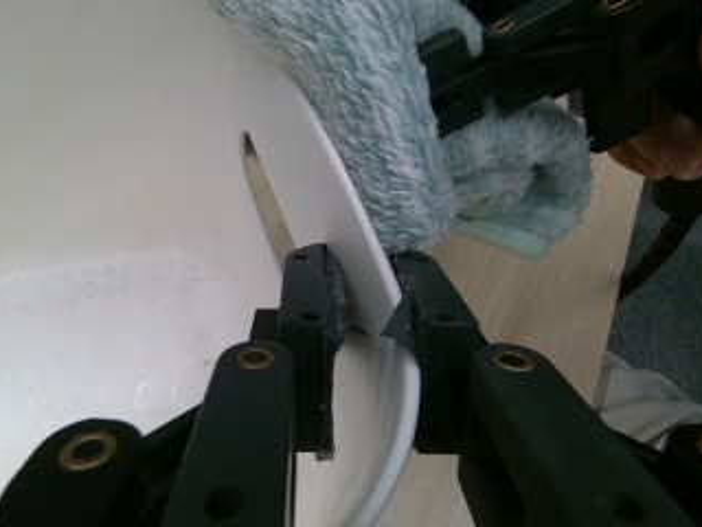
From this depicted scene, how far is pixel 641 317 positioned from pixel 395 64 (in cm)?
114.2

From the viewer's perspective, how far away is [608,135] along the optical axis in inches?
5.34

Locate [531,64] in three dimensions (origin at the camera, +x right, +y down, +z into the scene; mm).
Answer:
(43, -48, 118)

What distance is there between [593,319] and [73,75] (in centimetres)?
28.2

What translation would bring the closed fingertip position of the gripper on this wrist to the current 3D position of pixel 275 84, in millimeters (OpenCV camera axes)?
(-22, -55, 12)

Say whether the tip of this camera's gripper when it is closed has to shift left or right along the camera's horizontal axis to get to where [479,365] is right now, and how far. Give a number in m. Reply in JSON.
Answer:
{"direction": "right", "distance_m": 0.017}

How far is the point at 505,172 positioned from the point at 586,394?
0.503 ft

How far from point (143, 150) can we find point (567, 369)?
0.233 meters

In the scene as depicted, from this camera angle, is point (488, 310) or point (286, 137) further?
point (488, 310)

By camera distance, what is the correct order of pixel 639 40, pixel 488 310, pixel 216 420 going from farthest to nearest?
pixel 488 310 > pixel 639 40 > pixel 216 420

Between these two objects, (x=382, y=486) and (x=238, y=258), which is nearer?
(x=382, y=486)

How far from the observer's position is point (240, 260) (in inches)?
8.71

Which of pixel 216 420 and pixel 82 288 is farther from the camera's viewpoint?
pixel 82 288

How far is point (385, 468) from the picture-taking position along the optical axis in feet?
0.254

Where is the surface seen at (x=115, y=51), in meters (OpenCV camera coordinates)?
(-0.093, -0.084, 0.181)

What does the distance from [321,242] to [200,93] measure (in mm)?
104

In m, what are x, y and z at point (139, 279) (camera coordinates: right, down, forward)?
(-0.106, 0.008, 0.230)

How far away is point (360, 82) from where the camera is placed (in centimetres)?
11.2

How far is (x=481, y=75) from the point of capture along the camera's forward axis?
0.120m

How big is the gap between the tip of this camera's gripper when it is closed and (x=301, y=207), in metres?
0.037

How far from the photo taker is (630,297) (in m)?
1.085

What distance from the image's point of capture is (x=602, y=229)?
31.6cm

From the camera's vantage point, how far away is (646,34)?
115mm

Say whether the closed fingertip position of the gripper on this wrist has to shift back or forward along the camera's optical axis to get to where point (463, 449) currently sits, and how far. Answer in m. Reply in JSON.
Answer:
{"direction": "back", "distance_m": 0.036}

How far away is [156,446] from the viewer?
6.2cm

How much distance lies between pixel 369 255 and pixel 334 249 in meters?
0.021

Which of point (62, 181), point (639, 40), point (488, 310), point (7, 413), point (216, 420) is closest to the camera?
point (216, 420)
